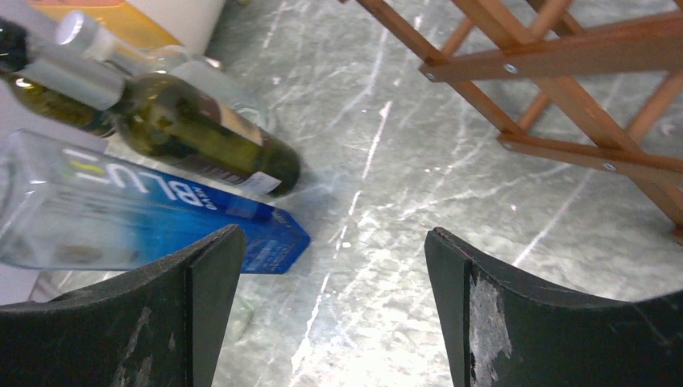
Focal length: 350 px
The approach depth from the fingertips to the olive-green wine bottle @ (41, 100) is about 227 millimetres.
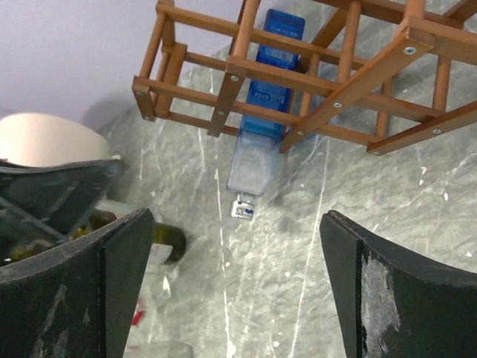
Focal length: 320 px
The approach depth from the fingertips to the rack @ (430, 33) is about 121 millimetres.
